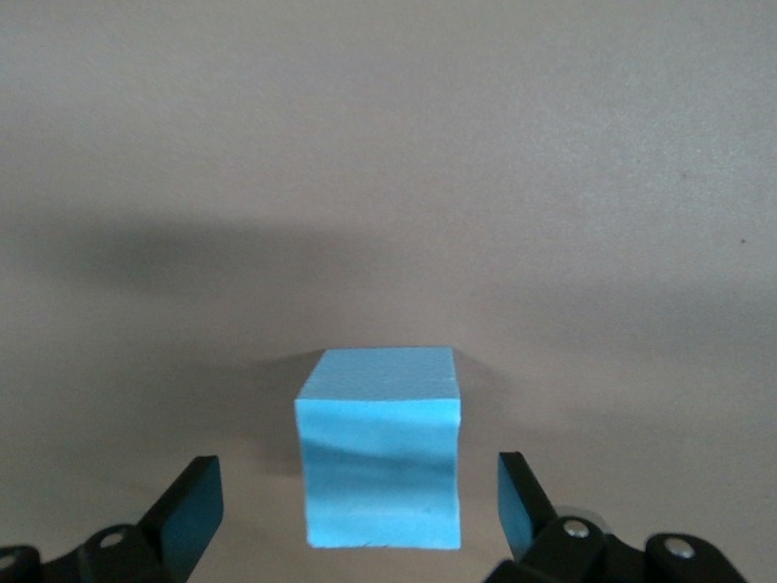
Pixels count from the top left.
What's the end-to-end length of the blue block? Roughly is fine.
It measures roughly 0.08 meters.

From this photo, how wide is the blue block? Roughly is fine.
The blue block: about 0.05 meters.

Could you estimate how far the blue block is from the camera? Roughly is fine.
That's 0.16 meters.

